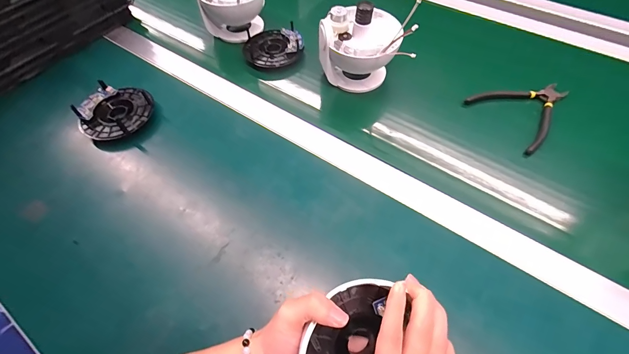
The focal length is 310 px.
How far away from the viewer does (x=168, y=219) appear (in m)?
0.378

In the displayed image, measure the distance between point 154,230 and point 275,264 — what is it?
0.502 ft

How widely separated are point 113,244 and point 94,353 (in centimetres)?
11.1

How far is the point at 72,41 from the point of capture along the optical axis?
0.542 meters

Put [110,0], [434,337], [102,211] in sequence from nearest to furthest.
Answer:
[434,337] < [102,211] < [110,0]

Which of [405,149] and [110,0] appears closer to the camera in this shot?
[405,149]

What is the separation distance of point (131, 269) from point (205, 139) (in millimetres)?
189

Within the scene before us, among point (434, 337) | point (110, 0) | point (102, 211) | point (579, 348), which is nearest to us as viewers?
point (434, 337)

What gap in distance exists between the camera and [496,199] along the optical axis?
0.396m

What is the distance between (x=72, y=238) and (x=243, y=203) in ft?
0.655

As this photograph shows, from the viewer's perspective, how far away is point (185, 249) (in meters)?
0.364

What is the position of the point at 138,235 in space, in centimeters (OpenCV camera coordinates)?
(-20.7, 6.9, 37.1)

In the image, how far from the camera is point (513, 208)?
15.19 inches

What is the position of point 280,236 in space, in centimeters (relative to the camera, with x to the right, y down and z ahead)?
(-3.9, 6.9, 36.2)

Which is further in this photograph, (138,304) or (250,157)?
(250,157)

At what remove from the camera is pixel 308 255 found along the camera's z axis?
35.0 centimetres

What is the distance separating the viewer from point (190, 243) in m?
0.367

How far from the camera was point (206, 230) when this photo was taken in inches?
14.65

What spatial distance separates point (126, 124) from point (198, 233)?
0.201m

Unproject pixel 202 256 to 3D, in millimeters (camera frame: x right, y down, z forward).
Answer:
(-126, 89, 356)

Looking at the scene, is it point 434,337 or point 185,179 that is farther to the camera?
point 185,179

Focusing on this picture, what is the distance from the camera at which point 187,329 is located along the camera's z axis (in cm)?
31.2

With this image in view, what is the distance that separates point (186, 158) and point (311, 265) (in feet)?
0.744
